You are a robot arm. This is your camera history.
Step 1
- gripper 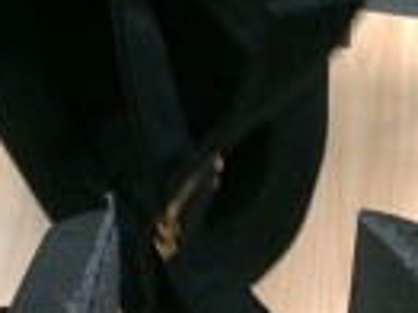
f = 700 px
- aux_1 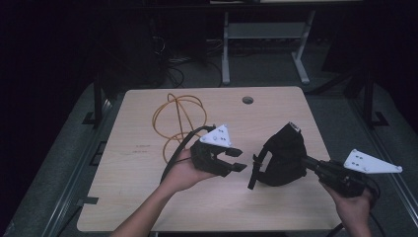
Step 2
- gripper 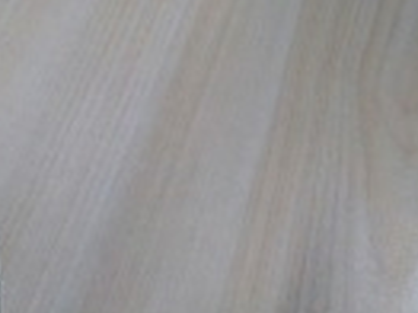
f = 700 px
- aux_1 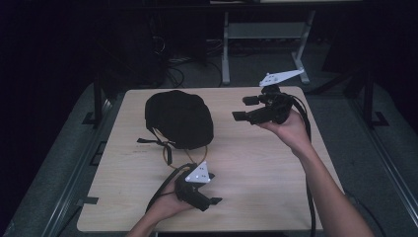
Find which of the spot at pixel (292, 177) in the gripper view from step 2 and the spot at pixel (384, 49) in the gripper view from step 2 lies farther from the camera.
the spot at pixel (384, 49) in the gripper view from step 2

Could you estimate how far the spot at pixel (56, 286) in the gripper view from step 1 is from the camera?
0.082 metres

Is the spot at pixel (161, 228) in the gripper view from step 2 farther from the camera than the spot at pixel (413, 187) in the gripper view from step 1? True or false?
false

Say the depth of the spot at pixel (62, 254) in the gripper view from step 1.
0.091 metres

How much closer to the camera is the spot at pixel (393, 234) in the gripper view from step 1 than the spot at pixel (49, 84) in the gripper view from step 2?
0.092 metres

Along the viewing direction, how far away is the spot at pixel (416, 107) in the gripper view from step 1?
0.403 metres

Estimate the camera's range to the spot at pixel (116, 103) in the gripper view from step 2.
0.187 metres

